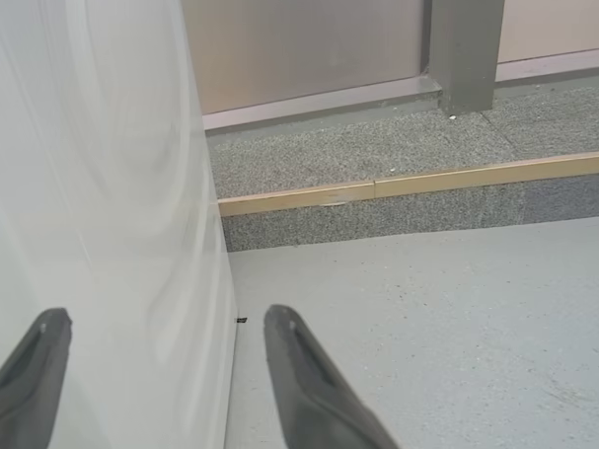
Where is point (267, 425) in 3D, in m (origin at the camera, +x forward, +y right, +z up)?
(0.626, -0.039, -0.259)

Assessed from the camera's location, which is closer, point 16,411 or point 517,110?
point 16,411

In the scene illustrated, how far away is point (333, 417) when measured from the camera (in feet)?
0.272

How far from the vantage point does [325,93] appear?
117.9 centimetres

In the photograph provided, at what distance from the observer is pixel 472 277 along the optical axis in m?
0.849

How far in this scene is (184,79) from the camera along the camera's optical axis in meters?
0.523

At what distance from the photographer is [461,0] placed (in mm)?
1009

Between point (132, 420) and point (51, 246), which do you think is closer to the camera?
point (51, 246)

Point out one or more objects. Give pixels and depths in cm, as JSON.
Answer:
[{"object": "wooden strip", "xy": [526, 168], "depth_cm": 91.9}]

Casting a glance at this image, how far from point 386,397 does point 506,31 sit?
0.839 metres

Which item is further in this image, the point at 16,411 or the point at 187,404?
the point at 187,404

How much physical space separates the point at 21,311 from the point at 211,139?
94.3cm

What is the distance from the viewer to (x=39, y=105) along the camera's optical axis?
210 mm

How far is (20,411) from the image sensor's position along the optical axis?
0.224 ft

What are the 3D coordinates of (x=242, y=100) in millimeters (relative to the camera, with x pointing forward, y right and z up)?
(1159, -135, 291)

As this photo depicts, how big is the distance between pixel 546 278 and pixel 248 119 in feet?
2.082

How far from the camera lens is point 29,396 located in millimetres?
71

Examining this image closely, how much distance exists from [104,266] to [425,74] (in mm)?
1052
